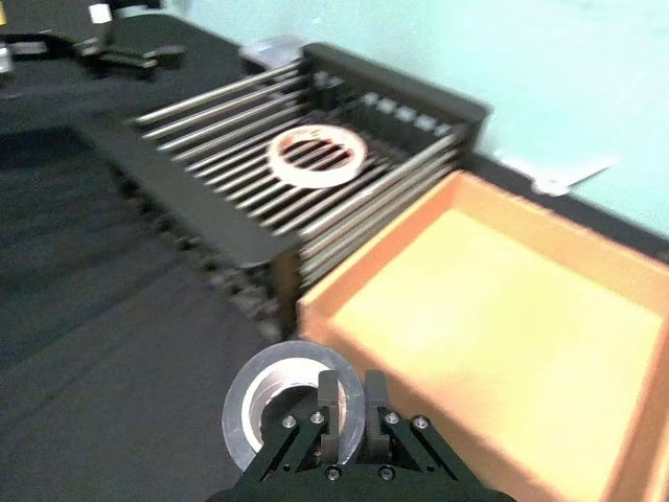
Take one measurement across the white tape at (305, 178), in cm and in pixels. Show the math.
Real size: about 9.4 cm
Edge pixels: (268, 156), (365, 156)
Size in pixels = 365 - 268 = 97 px
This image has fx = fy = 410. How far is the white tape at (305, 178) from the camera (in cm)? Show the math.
Depth = focal length * real size / size in pixels = 410 * 9.4 / 97 = 39.7 cm
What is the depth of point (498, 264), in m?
0.339
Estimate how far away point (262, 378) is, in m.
0.181
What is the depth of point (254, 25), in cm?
64.2
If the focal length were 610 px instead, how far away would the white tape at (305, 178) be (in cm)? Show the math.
Depth = focal length * real size / size in pixels = 610 * 9.4 / 97 = 59.1 cm
